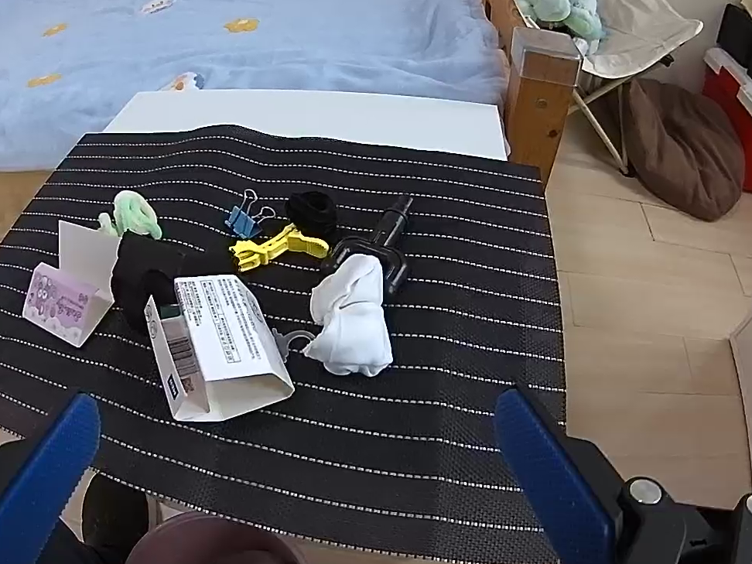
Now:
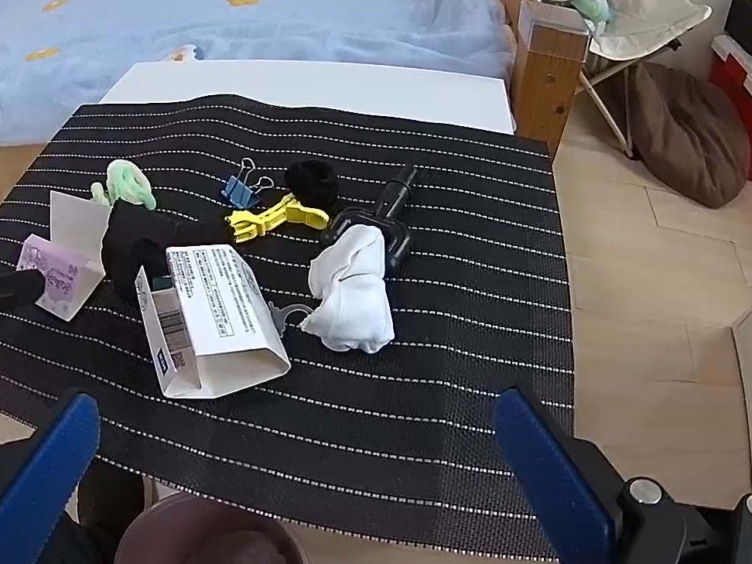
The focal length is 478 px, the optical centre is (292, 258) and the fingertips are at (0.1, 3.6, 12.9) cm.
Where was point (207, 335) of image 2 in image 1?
[215, 362]
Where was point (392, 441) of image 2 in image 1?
[392, 459]
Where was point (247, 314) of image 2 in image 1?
[252, 341]
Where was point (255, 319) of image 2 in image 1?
[260, 346]
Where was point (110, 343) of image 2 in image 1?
[120, 369]
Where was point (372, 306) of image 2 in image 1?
[371, 332]
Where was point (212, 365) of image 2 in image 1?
[220, 390]
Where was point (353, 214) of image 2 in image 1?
[352, 243]
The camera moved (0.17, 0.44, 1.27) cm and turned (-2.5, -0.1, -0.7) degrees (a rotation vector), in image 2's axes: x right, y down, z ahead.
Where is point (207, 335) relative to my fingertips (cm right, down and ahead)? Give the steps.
In image 1: (215, 362)
Lens distortion: small
Without the rotation = (215, 362) rotated by (2.5, 0.1, 0.7) degrees = (215, 339)
Disparity in x = 215 - 207 = 8 px, too small to triangulate
Estimated depth ≈ 20.2 cm
Right of the camera = (x - centre x) × depth / focal length = (207 - 292) × 20.2 / 478 = -3.6 cm
Down from the camera = (y - centre y) × depth / focal length = (335 - 258) × 20.2 / 478 = 3.3 cm
From the fingertips = (right, down, depth) - fingertips = (-3.6, 3.3, 20.2) - (0.1, 3.6, 12.9) = (-3.7, -0.3, 7.3) cm
If I closed now, would that point be between the fingertips? no
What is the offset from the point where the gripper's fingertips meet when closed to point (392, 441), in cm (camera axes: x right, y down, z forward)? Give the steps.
In image 1: (392, 459)
Lens distortion: too large to triangulate
Estimated depth ≈ 21.0 cm
Right of the camera ≈ 4.7 cm
Down from the camera ≈ 8.6 cm
From the fingertips = (right, down, depth) - fingertips = (4.7, 8.6, 21.0) - (0.1, 3.6, 12.9) = (4.6, 5.0, 8.1) cm
If I closed now, would that point be between the fingertips? no
